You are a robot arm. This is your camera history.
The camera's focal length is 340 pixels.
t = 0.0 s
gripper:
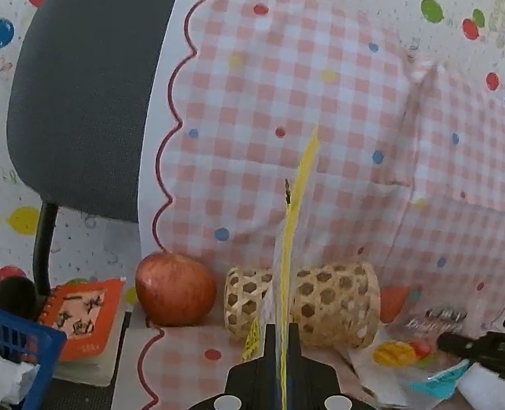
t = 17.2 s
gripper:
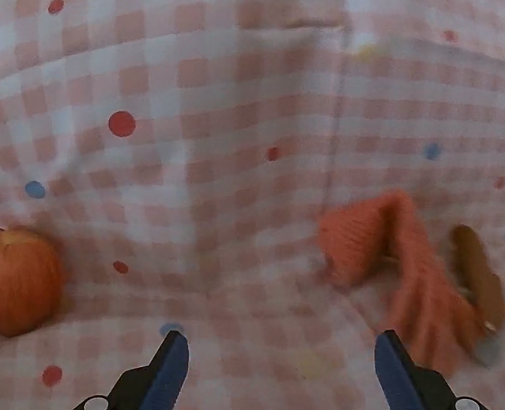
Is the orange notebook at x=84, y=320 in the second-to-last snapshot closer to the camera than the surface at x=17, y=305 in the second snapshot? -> no
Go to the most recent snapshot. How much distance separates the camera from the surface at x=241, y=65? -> 6.8 inches
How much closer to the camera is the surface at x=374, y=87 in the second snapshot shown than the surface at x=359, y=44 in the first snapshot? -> 4.6 inches
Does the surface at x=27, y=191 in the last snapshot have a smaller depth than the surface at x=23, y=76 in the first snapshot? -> yes
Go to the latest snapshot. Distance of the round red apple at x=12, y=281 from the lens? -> 7.0 inches
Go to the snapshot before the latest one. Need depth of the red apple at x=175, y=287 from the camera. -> 11.9 inches
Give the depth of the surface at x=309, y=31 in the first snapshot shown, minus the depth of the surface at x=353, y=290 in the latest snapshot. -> 3.1 inches
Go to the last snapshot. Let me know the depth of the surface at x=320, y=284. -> 10.1 inches
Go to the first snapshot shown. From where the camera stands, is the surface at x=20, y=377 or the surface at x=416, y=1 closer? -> the surface at x=20, y=377
